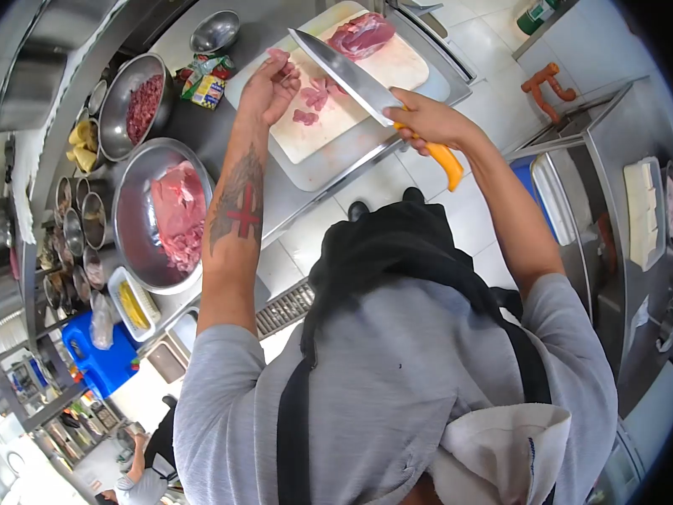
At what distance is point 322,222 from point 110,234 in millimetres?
1080

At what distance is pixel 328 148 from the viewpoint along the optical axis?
481mm

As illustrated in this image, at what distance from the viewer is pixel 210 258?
1.063 ft

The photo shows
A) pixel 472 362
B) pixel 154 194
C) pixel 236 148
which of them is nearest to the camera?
pixel 472 362

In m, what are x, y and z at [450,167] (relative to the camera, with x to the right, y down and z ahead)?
(0.171, -0.125, 0.343)

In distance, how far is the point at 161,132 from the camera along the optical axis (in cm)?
51.7

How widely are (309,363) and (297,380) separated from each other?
0.064ft

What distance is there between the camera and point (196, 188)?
0.480 m

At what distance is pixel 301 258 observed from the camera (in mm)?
1530

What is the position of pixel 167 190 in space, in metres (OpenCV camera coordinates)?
(-0.368, -0.143, 0.467)

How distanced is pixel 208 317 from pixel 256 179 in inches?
8.06

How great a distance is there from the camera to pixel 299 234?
4.835 feet

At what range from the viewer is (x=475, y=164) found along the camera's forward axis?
30.2 centimetres

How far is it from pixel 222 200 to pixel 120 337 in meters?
0.801

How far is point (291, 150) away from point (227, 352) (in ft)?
1.300

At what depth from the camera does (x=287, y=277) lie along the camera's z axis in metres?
1.566

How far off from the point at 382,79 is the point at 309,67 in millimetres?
156

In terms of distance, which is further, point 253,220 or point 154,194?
point 154,194

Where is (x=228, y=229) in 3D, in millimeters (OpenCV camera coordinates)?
(-146, -32, 330)

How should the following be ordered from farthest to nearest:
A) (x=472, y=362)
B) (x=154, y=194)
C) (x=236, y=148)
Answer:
(x=154, y=194), (x=236, y=148), (x=472, y=362)

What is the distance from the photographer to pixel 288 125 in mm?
468
